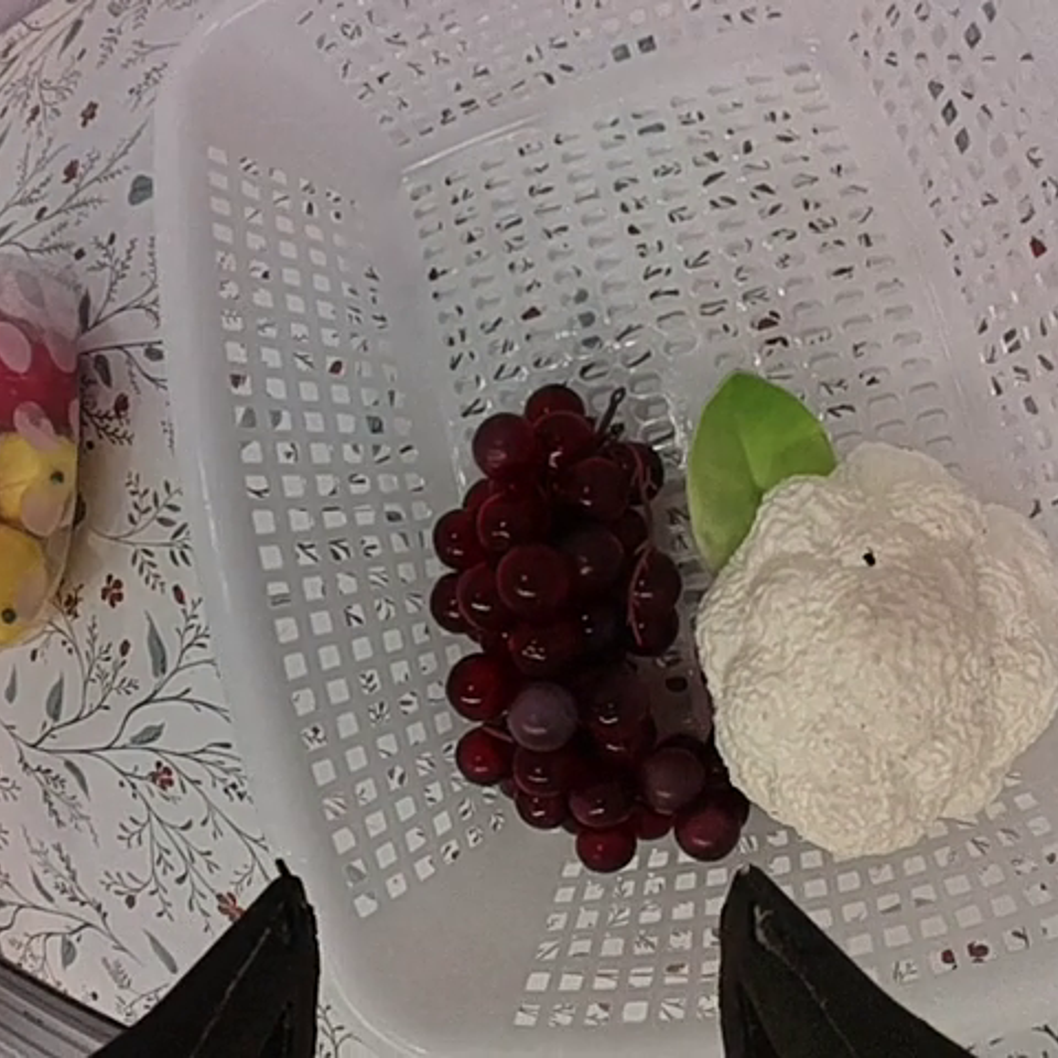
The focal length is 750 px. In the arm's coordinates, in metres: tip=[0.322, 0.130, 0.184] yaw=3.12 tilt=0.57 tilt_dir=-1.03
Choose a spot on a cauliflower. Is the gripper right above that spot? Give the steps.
Cauliflower: pixel (887, 622)
Where the gripper would land: (650, 716)
Gap right in the image ~ 0.062 m
Gap up in the image ~ 0.029 m
Image right, in the arm's axes = (cos(yaw), sin(yaw)) = (cos(3.12), sin(3.12)) = (-1.000, 0.022)
Image up, in the arm's axes = (-sin(yaw), cos(yaw)) = (-0.022, -1.000)
Move = gap right * image right + gap up * image up = 0.062 * (-1.000, 0.022) + 0.029 * (-0.022, -1.000) = (-0.063, -0.028) m
Goal = tip + move = (0.322, 0.130) + (-0.063, -0.028) = (0.259, 0.102) m
Distance to move = sqrt((-0.063)**2 + (-0.028)**2) = 0.069 m
Lined up (within 0.02 m)? 0.069 >= 0.02, so no
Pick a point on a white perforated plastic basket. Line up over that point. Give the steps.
White perforated plastic basket: pixel (441, 208)
Where the gripper would land: (650, 716)
Gap right in the image ~ -0.083 m
Gap up in the image ~ 0.187 m
Image right, in the arm's axes = (cos(yaw), sin(yaw)) = (cos(3.12), sin(3.12)) = (-1.000, 0.022)
Image up, in the arm's axes = (-sin(yaw), cos(yaw)) = (-0.022, -1.000)
Move = gap right * image right + gap up * image up = -0.083 * (-1.000, 0.022) + 0.187 * (-0.022, -1.000) = (0.079, -0.189) m
Goal = tip + move = (0.322, 0.130) + (0.079, -0.189) = (0.401, -0.059) m
Distance to move = sqrt(0.079**2 + (-0.189)**2) = 0.205 m
Lined up already (within 0.02 m)? 0.205 >= 0.02, so no
